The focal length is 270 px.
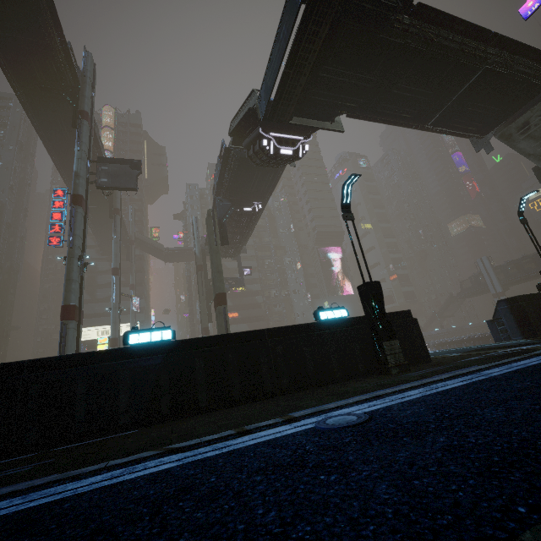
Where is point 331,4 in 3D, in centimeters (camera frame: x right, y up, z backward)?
(237, 1030, -1048)

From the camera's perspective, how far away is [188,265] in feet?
211

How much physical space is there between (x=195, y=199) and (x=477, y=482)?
73.9m

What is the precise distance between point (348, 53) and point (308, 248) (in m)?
67.0

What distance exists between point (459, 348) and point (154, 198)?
8205 cm

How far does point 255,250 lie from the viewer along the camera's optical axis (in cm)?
7012

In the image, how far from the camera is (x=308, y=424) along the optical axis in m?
3.92

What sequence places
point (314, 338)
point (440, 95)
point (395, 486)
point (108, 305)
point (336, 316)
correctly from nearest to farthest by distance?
point (395, 486) < point (314, 338) < point (336, 316) < point (440, 95) < point (108, 305)

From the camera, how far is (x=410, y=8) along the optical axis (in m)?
12.4

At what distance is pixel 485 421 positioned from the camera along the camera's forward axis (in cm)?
273

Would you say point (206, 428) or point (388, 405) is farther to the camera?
point (206, 428)

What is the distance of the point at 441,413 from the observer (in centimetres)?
327

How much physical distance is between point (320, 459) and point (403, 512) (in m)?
1.12

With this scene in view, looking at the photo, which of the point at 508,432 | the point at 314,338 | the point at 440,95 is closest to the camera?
the point at 508,432

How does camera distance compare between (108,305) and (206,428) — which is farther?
(108,305)

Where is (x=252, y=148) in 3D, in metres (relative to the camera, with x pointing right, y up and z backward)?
(-1.27, 8.53, -18.89)

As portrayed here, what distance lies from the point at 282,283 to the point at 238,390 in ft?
208

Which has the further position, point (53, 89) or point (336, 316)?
point (53, 89)

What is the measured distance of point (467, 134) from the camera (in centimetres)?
1969

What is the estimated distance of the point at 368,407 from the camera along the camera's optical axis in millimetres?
4379

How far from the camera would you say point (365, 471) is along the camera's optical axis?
211cm

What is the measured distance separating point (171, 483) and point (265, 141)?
17874mm

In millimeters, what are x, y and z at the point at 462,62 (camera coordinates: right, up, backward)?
(10170, 11019, -14305)
